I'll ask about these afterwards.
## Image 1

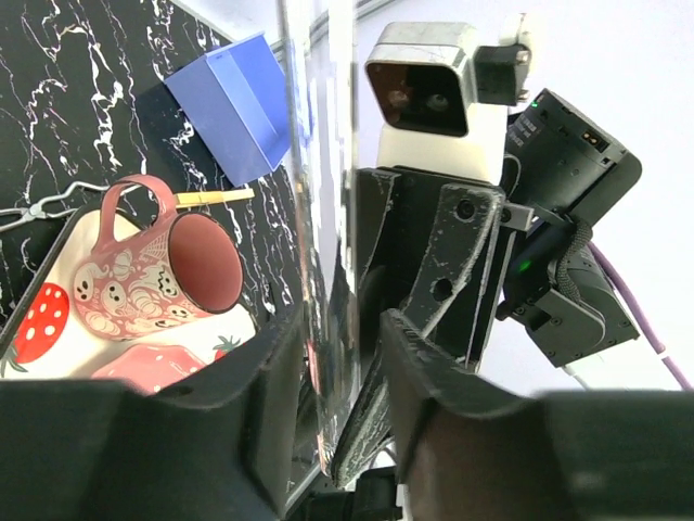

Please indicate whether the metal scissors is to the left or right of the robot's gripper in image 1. left
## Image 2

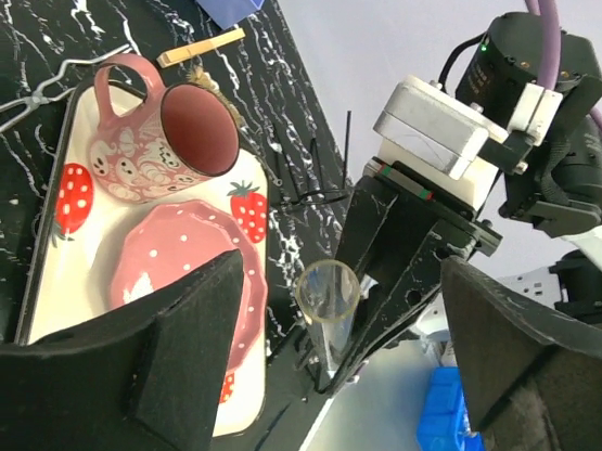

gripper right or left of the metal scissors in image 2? right
